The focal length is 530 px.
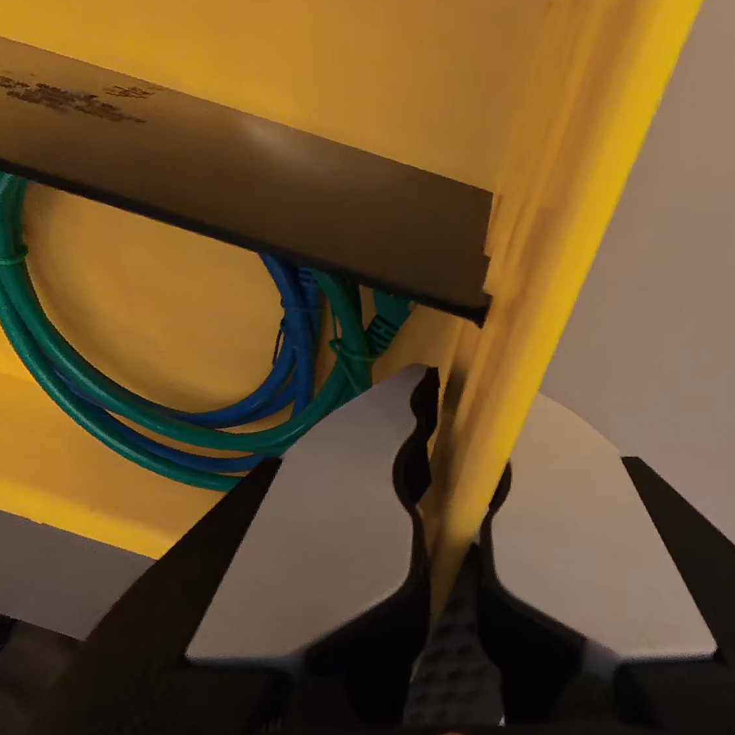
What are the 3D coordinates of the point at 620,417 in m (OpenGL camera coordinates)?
(0.088, -0.018, -0.168)

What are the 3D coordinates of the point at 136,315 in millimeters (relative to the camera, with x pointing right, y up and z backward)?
(-79, 17, -208)

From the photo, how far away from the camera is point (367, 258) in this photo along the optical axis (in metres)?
0.091

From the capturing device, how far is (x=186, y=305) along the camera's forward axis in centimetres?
19.9

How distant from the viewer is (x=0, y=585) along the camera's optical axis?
37.0 centimetres

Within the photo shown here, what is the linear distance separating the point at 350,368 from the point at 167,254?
0.248 ft

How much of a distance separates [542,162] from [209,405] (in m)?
0.168

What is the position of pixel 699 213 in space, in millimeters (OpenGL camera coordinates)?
(90, 41, -132)

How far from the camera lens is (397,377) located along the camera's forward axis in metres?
0.120

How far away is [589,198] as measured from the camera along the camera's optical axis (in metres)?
0.058

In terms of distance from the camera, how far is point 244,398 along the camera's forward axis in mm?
211

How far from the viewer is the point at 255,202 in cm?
10.3

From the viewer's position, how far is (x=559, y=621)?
6.2 centimetres

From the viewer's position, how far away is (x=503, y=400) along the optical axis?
0.243 feet
